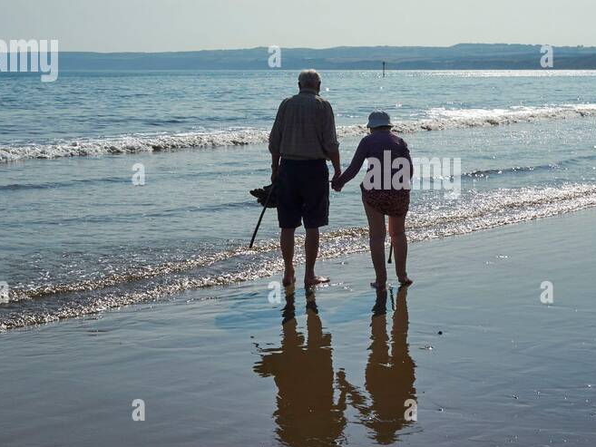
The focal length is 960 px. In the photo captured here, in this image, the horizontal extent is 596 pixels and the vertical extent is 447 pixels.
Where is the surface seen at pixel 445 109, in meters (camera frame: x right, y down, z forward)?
(6.84, -5.31, 44.25)

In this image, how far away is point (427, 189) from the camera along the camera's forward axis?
15.7m

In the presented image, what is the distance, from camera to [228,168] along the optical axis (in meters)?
19.5

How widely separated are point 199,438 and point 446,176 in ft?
43.2

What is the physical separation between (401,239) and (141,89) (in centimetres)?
6162

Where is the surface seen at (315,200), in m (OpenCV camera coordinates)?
(0.16, -0.20, 8.57)

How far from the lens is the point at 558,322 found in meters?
6.95

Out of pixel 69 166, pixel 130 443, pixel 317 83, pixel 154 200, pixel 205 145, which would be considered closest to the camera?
pixel 130 443

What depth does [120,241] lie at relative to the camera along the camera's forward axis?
36.2 feet

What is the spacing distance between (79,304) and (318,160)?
2349mm

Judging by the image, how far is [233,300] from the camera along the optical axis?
8.27 metres

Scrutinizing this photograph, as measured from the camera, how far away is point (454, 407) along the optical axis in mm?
5227

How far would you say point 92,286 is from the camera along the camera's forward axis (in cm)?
883

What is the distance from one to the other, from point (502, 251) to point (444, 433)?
549 centimetres

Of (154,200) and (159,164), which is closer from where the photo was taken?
(154,200)

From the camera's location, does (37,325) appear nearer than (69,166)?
Yes

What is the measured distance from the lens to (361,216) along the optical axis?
12864mm

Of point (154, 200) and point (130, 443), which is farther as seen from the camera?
point (154, 200)

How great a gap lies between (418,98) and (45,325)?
51370mm

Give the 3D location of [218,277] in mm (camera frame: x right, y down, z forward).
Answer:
(-741, 511, 9209)

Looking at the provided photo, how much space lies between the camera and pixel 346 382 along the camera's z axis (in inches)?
232

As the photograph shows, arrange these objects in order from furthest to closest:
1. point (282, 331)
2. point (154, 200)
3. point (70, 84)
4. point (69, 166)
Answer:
point (70, 84) → point (69, 166) → point (154, 200) → point (282, 331)

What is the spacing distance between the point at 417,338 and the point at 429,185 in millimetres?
9584
